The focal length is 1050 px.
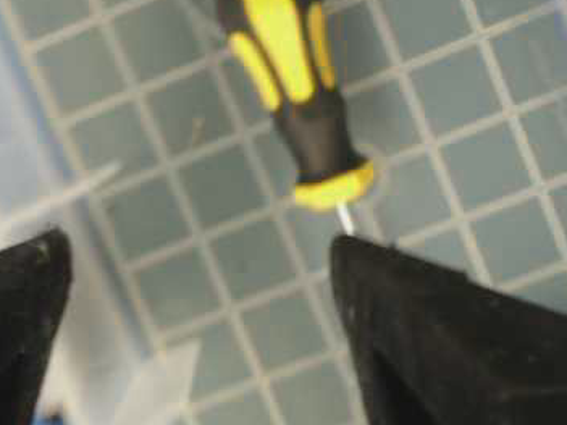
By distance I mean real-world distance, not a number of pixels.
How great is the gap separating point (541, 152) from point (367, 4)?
6.5 centimetres

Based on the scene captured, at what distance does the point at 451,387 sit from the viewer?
103 mm

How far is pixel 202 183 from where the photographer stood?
30.1 centimetres

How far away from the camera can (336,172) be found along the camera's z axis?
27.9 centimetres

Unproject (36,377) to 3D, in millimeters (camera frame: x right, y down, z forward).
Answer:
(-32, 21, 135)

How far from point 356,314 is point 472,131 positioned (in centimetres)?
17.1

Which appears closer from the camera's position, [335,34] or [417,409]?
[417,409]

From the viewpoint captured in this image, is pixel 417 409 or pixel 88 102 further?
pixel 88 102

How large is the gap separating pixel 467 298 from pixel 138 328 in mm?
202

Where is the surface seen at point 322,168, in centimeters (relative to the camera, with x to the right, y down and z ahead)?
(1.0, -1.2, 27.8)

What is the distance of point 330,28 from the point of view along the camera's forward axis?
0.294m

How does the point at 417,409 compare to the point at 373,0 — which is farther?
the point at 373,0

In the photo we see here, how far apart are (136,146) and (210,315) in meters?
0.054

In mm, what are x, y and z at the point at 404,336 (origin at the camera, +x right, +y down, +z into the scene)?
(13, 14, 118)

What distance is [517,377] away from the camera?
94mm

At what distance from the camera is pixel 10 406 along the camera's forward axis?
0.416ft

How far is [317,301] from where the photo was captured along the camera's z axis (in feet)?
1.009

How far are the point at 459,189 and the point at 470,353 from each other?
0.207 meters

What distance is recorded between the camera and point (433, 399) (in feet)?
0.359

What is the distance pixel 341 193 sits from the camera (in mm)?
279

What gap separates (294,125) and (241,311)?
0.205ft
